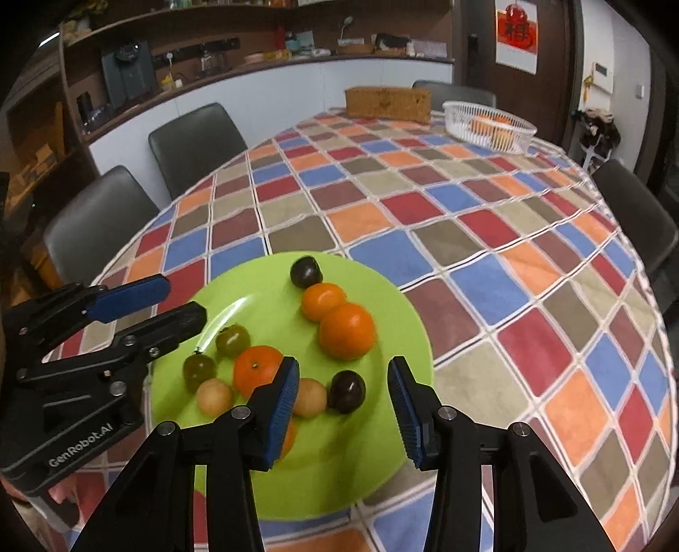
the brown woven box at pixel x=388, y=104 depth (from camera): 604 mm.
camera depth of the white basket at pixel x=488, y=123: 421 mm.
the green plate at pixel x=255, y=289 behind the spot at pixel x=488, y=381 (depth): 60 mm.
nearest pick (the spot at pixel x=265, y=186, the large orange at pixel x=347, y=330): The large orange at pixel x=347, y=330.
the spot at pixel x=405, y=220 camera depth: 301 mm.
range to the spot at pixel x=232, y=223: 333 mm.
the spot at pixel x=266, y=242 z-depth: 295 mm.
